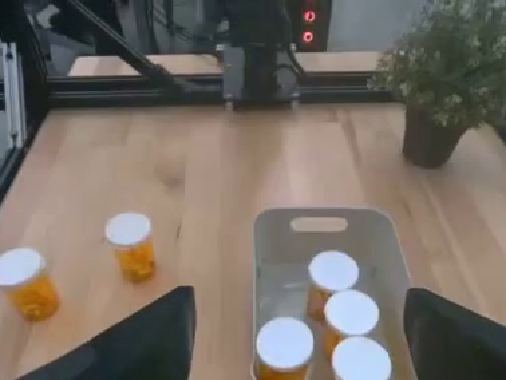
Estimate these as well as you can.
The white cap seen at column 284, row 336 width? Approximately 1.7 in.
